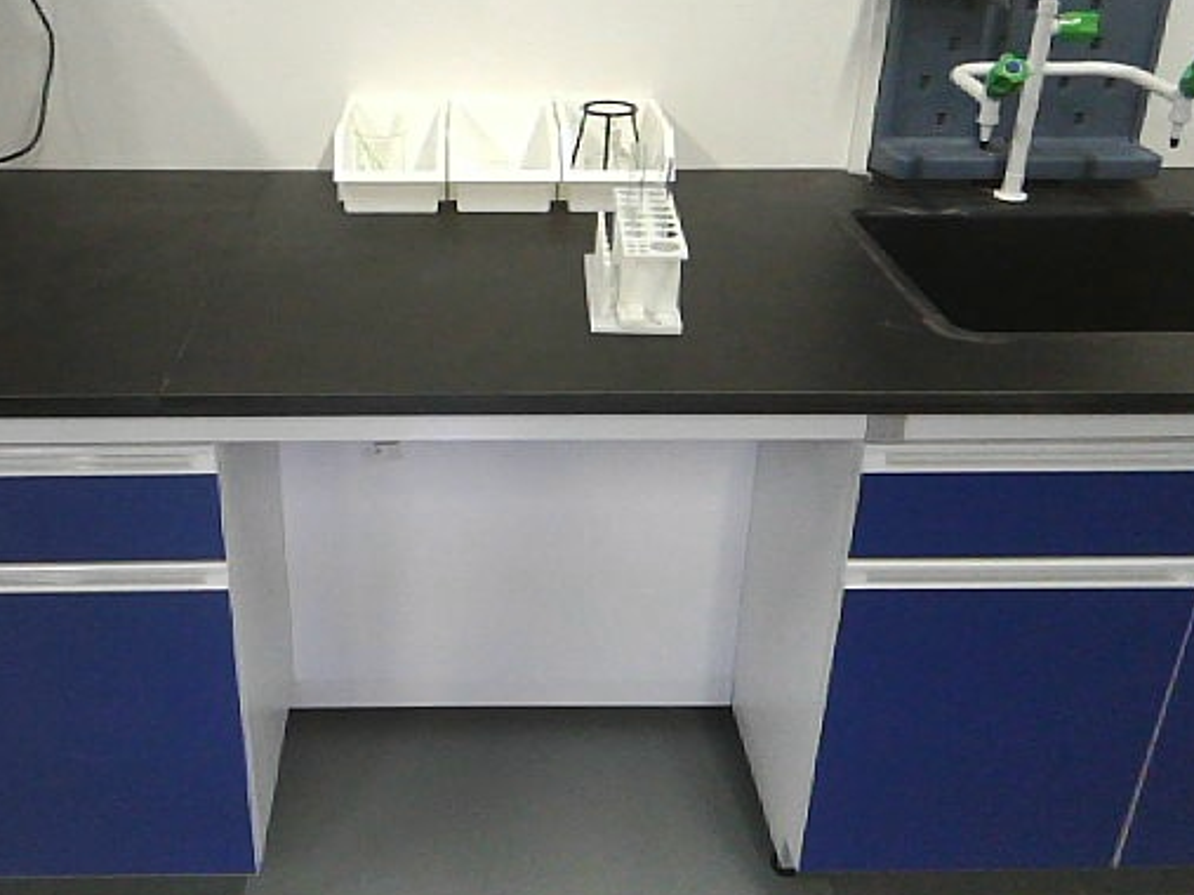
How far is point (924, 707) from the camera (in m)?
1.338
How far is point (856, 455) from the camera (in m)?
1.210
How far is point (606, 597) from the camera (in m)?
1.684
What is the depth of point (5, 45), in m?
1.739
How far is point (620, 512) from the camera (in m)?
1.624
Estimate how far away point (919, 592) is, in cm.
127.8
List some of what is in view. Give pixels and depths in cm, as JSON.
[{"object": "white test tube rack", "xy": [634, 274], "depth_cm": 126.2}, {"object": "white gooseneck lab faucet", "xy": [983, 88], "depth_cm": 144.7}, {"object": "large clear glass beaker", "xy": [377, 149], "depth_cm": 172.4}]
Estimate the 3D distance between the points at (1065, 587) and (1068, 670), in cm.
11.3
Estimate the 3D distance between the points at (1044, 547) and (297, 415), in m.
0.802
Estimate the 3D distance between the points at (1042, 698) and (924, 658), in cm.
15.8
